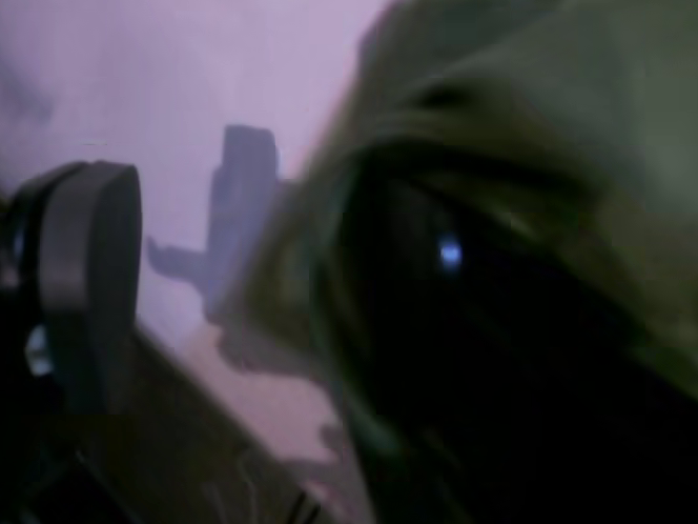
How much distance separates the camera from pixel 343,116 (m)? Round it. approximately 0.17 m
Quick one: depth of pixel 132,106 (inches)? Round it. approximately 8 in
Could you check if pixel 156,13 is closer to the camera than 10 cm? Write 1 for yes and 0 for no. 0
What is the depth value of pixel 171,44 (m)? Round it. approximately 0.18 m
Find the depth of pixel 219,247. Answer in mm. approximately 202 mm
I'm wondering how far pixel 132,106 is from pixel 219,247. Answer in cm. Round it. approximately 6 cm
